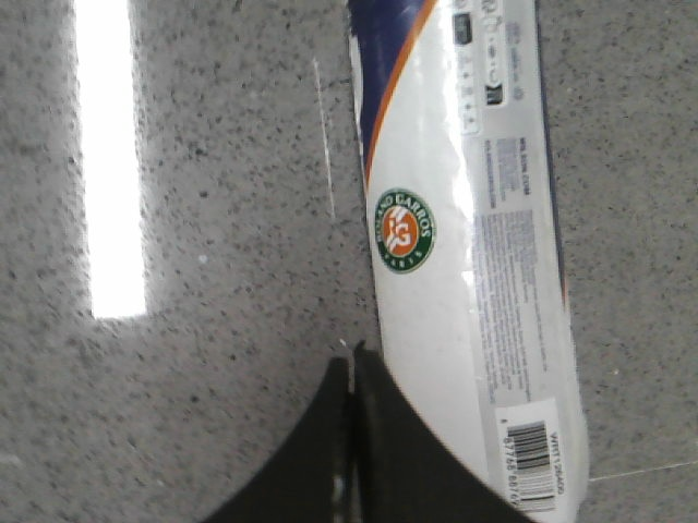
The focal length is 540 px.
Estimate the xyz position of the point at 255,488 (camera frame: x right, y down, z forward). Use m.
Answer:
(-0.011, 0.030, 0.069)

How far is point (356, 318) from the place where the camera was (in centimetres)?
24.5

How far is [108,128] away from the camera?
0.219 m

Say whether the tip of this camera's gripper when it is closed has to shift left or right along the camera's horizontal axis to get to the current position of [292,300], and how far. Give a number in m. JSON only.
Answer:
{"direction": "left", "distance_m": 0.026}

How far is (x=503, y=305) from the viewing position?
7.08 inches

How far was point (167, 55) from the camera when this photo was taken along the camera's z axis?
0.224 meters

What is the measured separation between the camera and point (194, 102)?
0.227 m

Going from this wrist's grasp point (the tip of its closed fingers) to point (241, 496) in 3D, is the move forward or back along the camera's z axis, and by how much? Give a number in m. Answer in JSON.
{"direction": "back", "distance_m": 0.049}

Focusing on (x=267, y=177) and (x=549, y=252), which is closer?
(x=549, y=252)

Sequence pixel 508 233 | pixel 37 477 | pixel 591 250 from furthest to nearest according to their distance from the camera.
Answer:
1. pixel 591 250
2. pixel 37 477
3. pixel 508 233

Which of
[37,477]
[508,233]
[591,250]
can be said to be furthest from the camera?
[591,250]

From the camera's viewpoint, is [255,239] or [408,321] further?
[255,239]

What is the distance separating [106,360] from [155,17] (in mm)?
141

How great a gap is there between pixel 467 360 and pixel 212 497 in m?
0.128

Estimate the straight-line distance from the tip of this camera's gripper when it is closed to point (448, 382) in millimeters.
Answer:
78

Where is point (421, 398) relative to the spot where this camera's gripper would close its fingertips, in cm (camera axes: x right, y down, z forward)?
(2.4, 2.1, 7.6)

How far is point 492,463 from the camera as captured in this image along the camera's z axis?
0.183 meters

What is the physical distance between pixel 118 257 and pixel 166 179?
0.037 metres

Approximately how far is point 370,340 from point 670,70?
0.706ft

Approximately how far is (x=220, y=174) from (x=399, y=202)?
8.5 cm

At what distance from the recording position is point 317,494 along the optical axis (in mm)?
67

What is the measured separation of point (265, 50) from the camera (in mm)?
234

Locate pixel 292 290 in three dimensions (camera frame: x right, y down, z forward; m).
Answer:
(-0.023, 0.018, 0.237)

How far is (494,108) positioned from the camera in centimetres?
17.8

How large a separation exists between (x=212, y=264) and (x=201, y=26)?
0.328ft

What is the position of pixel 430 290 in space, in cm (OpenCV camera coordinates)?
(2.9, 1.4, 18.5)

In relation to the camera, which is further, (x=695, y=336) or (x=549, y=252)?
(x=695, y=336)
